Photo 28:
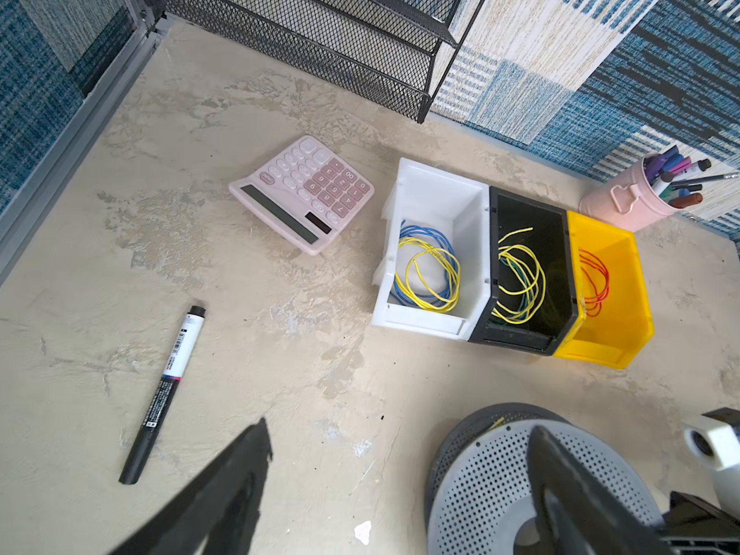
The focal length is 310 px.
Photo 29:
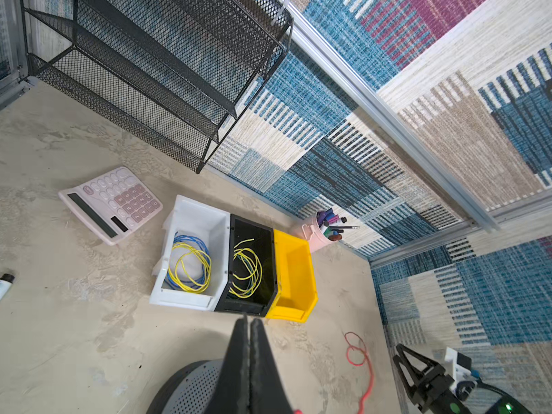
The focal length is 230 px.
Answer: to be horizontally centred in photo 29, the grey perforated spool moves right.
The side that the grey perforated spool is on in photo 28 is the right.
